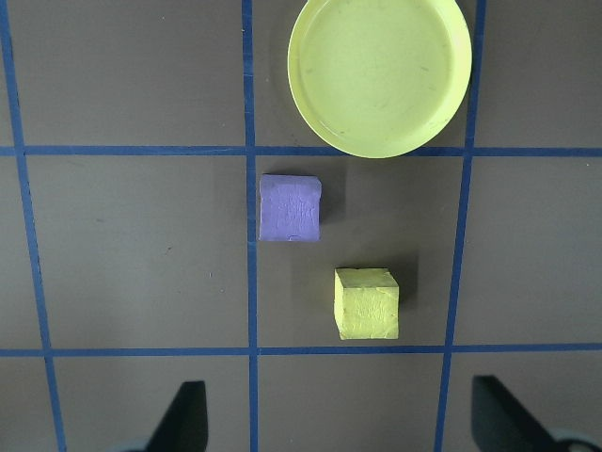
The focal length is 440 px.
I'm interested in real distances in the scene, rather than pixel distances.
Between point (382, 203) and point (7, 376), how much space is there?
495mm

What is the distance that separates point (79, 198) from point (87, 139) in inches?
2.54

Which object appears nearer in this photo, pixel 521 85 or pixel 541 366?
pixel 521 85

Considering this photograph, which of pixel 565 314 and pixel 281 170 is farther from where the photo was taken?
pixel 565 314

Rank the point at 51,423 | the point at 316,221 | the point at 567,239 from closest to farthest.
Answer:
1. the point at 316,221
2. the point at 567,239
3. the point at 51,423

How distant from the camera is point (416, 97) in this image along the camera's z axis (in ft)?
1.502

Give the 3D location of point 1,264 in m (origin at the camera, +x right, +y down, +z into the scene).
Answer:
(-0.344, 0.044, 0.491)

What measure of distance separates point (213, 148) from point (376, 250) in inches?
8.45

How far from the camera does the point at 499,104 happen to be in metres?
0.466

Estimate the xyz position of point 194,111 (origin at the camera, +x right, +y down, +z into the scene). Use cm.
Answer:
(-11.6, -12.0, 45.7)

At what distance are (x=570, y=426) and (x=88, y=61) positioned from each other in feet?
2.384

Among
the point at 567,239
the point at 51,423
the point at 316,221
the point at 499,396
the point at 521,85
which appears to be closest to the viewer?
the point at 499,396

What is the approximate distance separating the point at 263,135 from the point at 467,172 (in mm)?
228

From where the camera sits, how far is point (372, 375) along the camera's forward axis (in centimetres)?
54.2

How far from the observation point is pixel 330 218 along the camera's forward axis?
0.490 metres

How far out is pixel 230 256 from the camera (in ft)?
1.631

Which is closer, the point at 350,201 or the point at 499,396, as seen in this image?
the point at 499,396

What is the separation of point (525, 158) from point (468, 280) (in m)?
0.151

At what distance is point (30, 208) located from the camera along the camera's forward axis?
1.563 feet

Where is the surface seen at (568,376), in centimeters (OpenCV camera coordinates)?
(33.6, 19.2, 55.2)

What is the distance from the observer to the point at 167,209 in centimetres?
48.2

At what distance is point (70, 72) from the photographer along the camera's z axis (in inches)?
17.46

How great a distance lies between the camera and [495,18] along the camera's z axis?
0.445m
